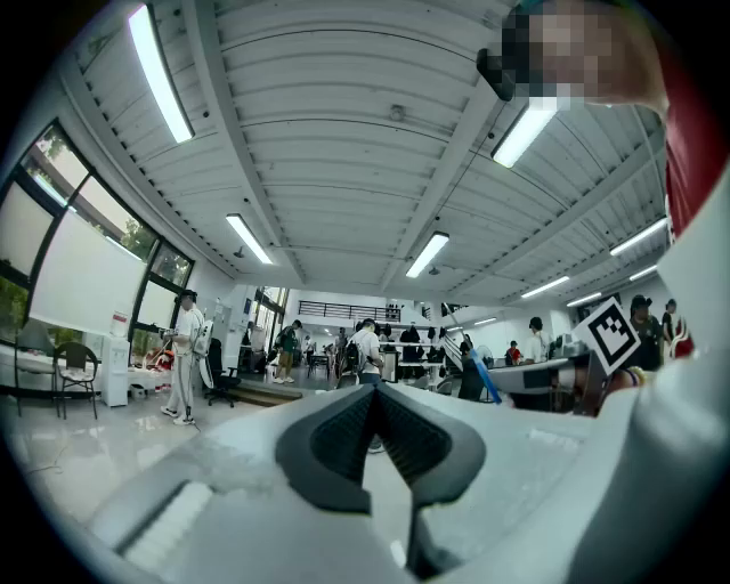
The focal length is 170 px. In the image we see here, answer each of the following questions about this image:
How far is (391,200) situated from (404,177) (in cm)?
32.4

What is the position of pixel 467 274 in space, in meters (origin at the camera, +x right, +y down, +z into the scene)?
(2.074, -0.432, 3.317)

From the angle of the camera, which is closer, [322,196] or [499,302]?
[322,196]

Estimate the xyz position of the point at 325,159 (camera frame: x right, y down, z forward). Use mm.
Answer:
(-400, -1277, 1346)

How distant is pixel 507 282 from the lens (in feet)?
10.985

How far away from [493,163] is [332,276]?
11.271 feet

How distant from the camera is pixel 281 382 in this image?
3.620 m

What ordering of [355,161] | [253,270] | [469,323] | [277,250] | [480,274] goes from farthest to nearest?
[469,323], [253,270], [480,274], [277,250], [355,161]

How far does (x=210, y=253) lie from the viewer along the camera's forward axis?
2724mm

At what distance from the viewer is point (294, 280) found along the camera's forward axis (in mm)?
3840

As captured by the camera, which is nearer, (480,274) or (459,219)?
(459,219)

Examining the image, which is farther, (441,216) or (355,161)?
(441,216)

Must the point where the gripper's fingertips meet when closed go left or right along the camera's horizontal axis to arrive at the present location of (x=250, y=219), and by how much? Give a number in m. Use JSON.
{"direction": "left", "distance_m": 1.715}

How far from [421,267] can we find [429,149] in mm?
1626

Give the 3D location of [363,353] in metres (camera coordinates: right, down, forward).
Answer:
(-0.062, 0.717, 2.051)

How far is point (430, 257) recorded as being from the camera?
2.257 meters

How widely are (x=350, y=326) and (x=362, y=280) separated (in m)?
1.526

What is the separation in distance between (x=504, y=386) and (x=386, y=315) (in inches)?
183.97

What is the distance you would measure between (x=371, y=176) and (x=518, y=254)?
259.4 centimetres

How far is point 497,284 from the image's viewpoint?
3.502m

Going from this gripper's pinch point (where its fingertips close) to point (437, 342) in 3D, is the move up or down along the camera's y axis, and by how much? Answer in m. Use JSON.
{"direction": "down", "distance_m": 0.961}

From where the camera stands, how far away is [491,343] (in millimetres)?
4843

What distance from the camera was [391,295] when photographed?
407.1 centimetres

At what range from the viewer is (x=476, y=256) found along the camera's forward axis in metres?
2.672

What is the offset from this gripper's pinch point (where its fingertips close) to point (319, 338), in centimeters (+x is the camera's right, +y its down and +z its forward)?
(-147.4, 126.6, 491.9)

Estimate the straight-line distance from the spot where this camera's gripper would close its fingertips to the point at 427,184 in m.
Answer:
1.965

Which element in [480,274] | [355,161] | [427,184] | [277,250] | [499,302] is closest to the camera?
[355,161]
